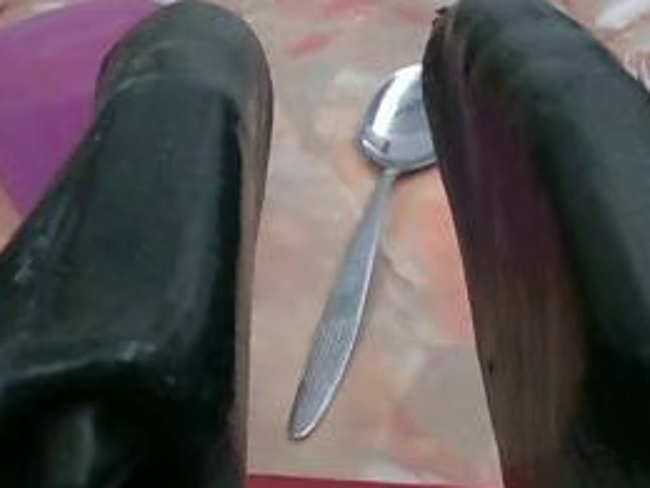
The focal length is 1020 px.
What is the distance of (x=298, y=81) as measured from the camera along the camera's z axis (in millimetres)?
447

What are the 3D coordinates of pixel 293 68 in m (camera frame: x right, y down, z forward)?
(-0.014, -0.080, 0.458)

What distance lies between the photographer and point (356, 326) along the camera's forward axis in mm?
299

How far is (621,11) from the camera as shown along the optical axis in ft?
1.493

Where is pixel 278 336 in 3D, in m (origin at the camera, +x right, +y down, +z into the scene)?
(-0.014, 0.027, 0.303)

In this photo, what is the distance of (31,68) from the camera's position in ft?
1.015

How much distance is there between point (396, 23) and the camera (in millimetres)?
483

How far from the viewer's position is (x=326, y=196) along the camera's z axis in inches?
14.33

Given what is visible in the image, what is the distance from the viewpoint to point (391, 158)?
1.208ft

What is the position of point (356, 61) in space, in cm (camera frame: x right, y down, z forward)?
(1.4, -8.3, 45.5)

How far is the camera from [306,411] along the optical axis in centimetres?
27.5

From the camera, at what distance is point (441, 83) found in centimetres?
10.3
